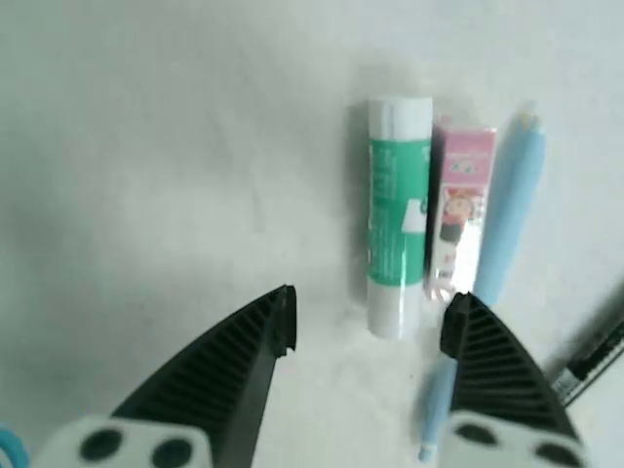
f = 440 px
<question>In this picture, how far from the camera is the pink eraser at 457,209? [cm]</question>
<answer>About 15.5 cm.</answer>
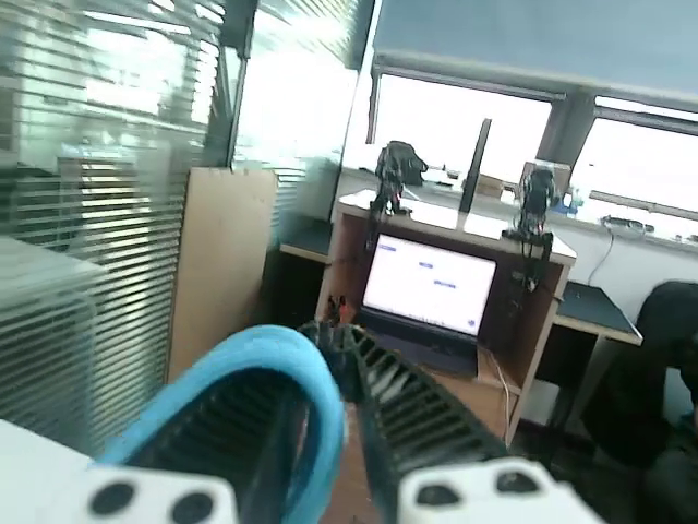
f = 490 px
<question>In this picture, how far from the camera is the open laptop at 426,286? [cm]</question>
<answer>About 132.2 cm.</answer>
